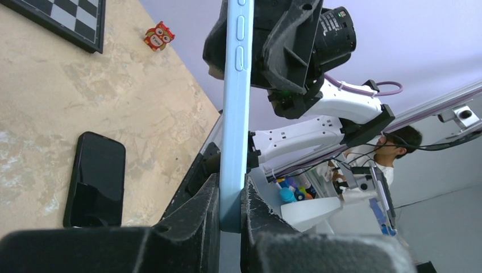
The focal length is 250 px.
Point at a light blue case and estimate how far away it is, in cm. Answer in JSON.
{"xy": [236, 70], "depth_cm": 11.3}
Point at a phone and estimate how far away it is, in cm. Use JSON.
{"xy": [96, 190], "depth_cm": 34.9}
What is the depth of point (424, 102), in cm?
72.5
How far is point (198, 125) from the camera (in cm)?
67.6
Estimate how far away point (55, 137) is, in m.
0.34
